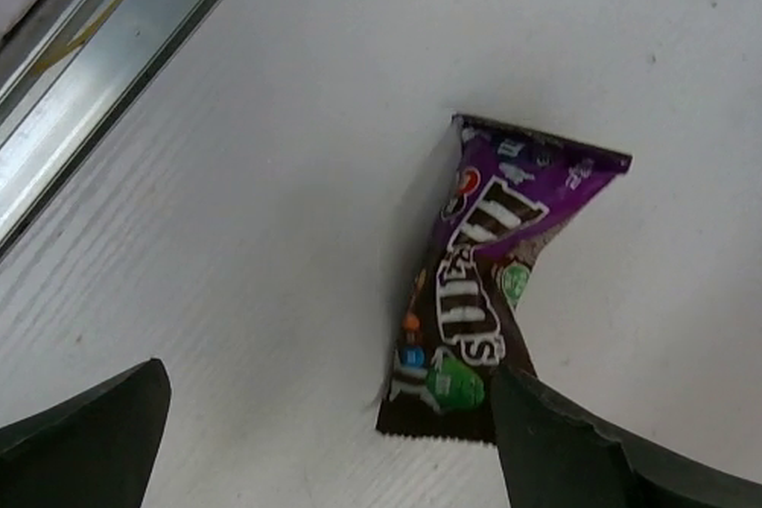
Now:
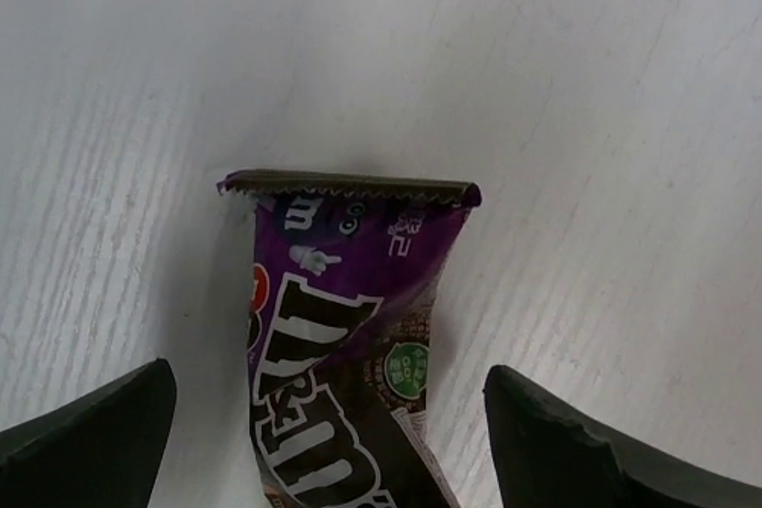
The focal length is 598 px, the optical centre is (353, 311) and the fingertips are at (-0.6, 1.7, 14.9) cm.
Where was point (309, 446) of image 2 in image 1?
[462, 293]
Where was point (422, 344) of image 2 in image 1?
[527, 268]
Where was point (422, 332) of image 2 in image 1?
[531, 260]
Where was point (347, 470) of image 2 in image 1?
[481, 316]
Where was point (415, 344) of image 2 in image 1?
[523, 267]
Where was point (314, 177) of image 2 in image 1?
[523, 128]
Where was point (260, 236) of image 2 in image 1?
[478, 152]
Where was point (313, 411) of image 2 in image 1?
[470, 274]
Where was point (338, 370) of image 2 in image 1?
[482, 260]
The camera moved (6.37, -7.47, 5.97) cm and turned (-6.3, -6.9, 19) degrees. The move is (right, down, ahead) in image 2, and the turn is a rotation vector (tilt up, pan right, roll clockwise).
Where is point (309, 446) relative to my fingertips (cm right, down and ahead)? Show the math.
In image 1: (462, 293)
Lens distortion: small
Corrected for the turn = (462, 293) rotated by (6.3, 6.9, -19) degrees = (516, 178)
Parallax in y = 178 - 446 = -268 px
Pixels from centre = 178 - 311 = -133 px
Depth = (focal length * move down - pixels from centre * move ahead) / parallax = (598 * (-7.47) - (-133) * 5.97) / (-268) = (-4467.06 - (-794.01)) / (-268) = -3673.05 / (-268) = 13.7 cm
Right of the camera = (x - centre x) * depth / focal length = (309 - 353) * 13.7 / 598 = -1.0 cm
Down from the camera = (y - centre y) * depth / focal length = (446 - 311) * 13.7 / 598 = 3.1 cm
Offset = (right, down, depth) - fingertips = (-1.0, 3.1, 13.7) - (-0.6, 1.7, 14.9) = (-0.4, 1.4, -1.2) cm
Between the fingers? yes
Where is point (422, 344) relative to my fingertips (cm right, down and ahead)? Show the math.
In image 1: (527, 268)
Lens distortion: small
Corrected for the turn = (527, 268) rotated by (6.3, 6.9, -19) degrees = (575, 129)
Parallax in y = 129 - 344 = -215 px
Pixels from centre = 129 - 311 = -182 px
Depth = (focal length * move down - pixels from centre * move ahead) / parallax = (598 * (-7.47) - (-182) * 5.97) / (-215) = (-4467.06 - (-1086.54)) / (-215) = -3380.52 / (-215) = 15.7 cm
Right of the camera = (x - centre x) * depth / focal length = (422 - 353) * 15.7 / 598 = 1.8 cm
Down from the camera = (y - centre y) * depth / focal length = (344 - 311) * 15.7 / 598 = 0.9 cm
Offset = (right, down, depth) - fingertips = (1.8, 0.9, 15.7) - (-0.6, 1.7, 14.9) = (2.4, -0.8, 0.8) cm
Between the fingers? maybe
